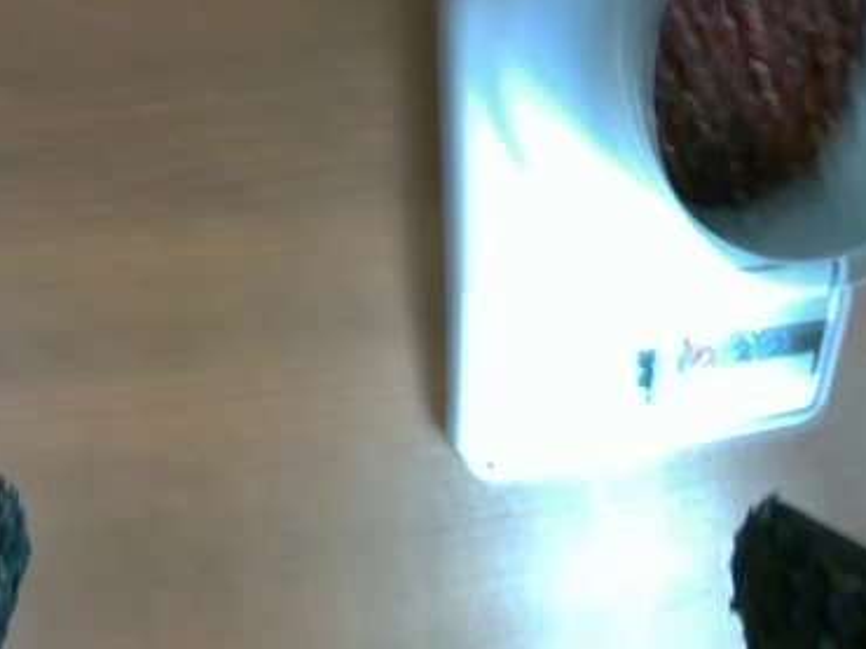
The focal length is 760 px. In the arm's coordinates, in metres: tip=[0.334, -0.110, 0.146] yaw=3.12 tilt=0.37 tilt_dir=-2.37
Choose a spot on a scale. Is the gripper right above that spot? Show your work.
Scale: at (640, 350)
Going straight down, the gripper lands at: (262, 279)
Error right in the image: about 0.127 m
Error up in the image: about -0.027 m
Image right, in the arm's axes = (cos(yaw), sin(yaw)) = (cos(3.12), sin(3.12)) = (-1.000, 0.022)
Image up, in the arm's axes = (-sin(yaw), cos(yaw)) = (-0.022, -1.000)
Move = error right * image right + error up * image up = 0.127 * (-1.000, 0.022) + (-0.027) * (-0.022, -1.000) = (-0.126, 0.030) m
New position = tip + move = (0.334, -0.110) + (-0.126, 0.030) = (0.208, -0.080) m
Length of the move = sqrt((-0.126)^2 + 0.030^2) = 0.130 m
Lined up (within 0.02 m)? 0.130 >= 0.02, so no
